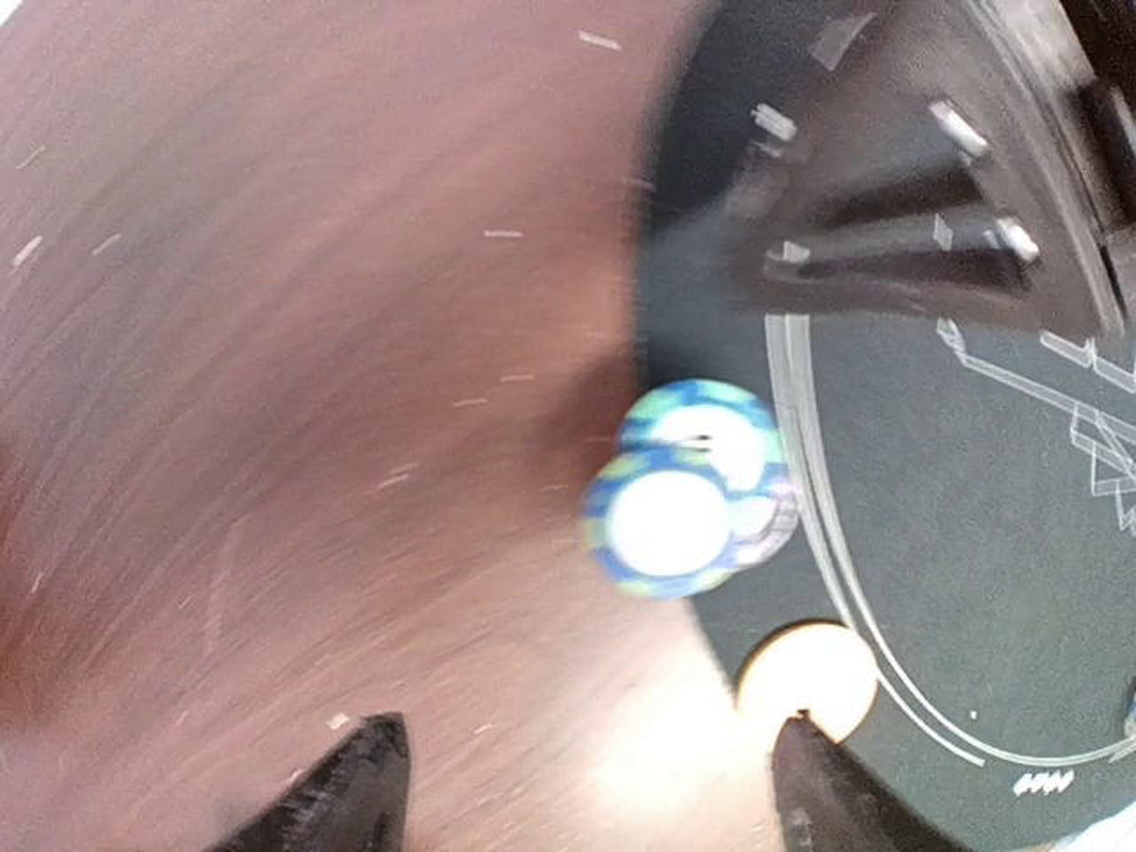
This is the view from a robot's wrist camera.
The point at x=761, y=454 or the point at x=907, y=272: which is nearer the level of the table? The point at x=761, y=454
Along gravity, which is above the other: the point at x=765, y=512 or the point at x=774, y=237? The point at x=774, y=237
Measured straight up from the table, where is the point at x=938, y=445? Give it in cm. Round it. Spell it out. Zero centimetres
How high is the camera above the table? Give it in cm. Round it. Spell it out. Eighteen centimetres
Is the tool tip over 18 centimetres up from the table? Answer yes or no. No
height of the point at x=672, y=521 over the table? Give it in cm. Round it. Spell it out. Three centimetres
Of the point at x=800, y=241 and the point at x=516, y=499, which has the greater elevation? The point at x=800, y=241
